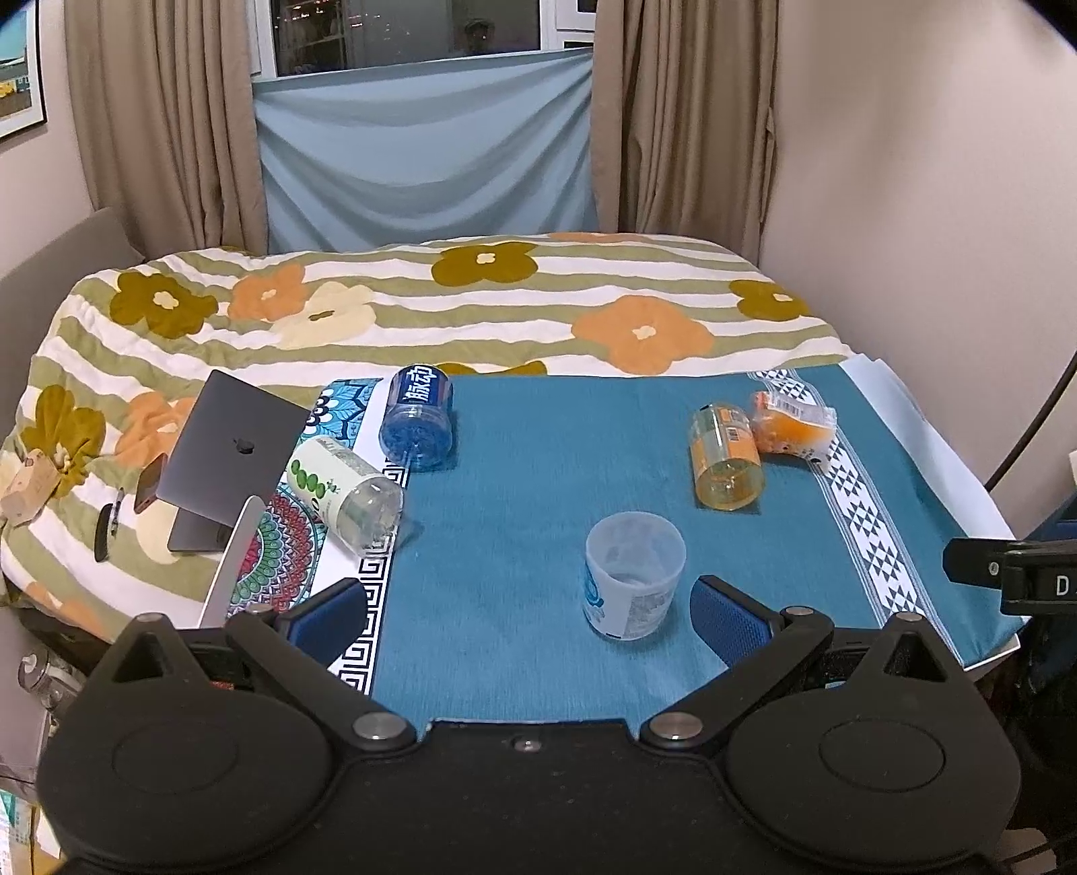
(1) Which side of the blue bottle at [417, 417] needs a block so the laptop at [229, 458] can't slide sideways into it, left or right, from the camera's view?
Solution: left
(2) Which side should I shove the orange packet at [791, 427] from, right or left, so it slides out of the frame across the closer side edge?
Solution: left
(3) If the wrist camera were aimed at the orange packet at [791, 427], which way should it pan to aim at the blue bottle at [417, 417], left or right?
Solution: left
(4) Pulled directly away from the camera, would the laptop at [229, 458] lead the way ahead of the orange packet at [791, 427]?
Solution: yes
